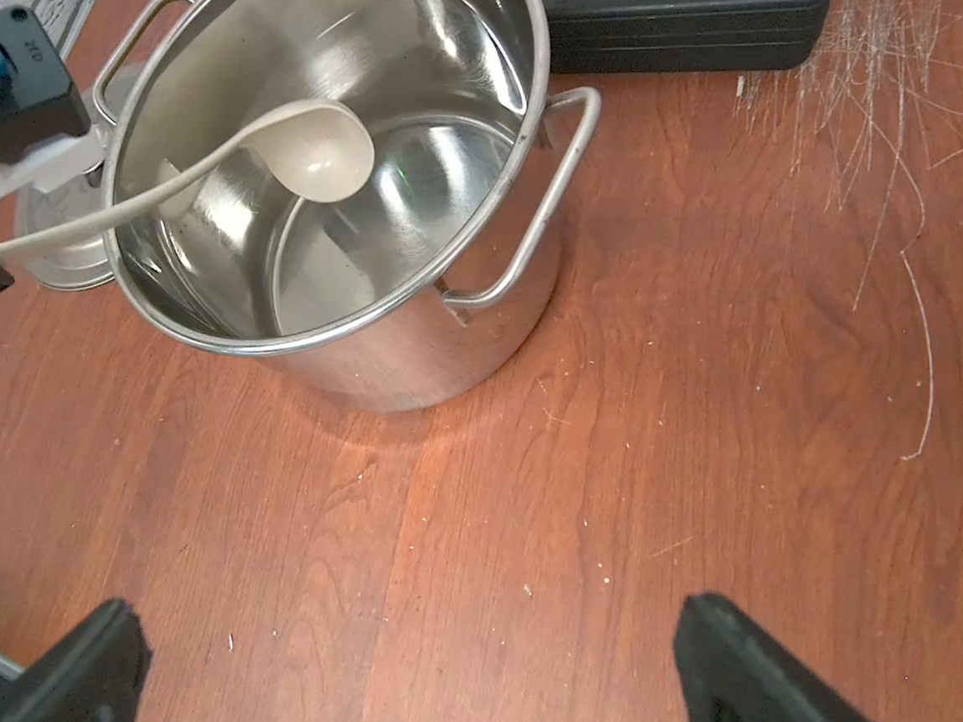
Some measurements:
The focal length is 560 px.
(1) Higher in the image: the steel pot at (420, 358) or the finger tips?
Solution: the steel pot at (420, 358)
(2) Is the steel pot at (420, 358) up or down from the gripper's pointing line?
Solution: down
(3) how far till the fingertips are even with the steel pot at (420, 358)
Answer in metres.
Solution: 0.201 m
